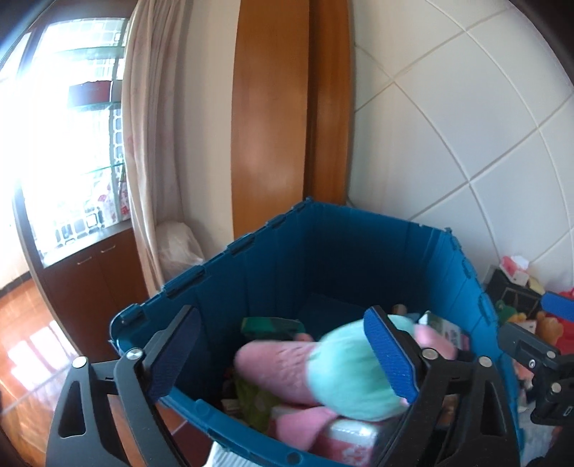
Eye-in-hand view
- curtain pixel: (151, 143)
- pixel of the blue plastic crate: (323, 252)
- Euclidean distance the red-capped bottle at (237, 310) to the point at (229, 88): not in frame
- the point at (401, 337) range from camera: 7.6 cm
